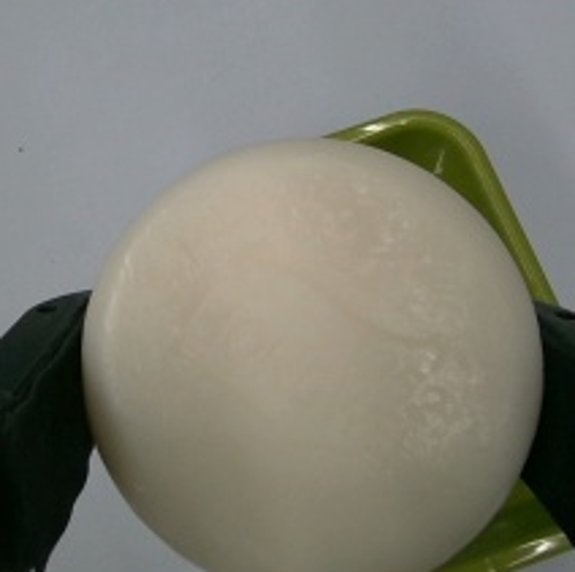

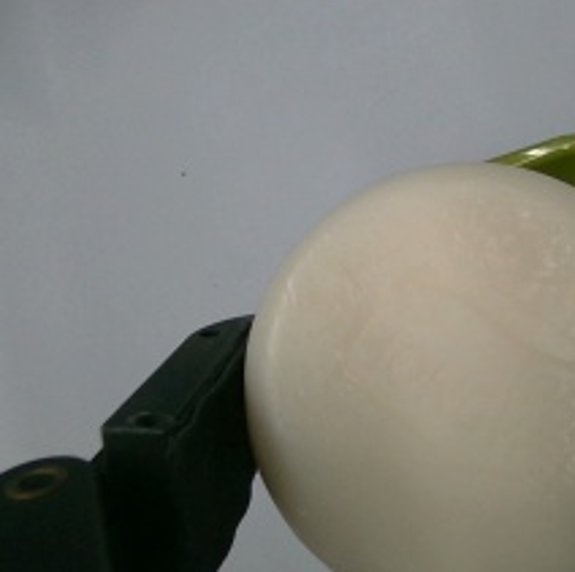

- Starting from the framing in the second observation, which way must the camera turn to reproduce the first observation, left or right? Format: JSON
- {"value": "right"}
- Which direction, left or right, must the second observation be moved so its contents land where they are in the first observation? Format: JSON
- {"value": "left"}
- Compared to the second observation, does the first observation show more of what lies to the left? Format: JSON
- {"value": "no"}
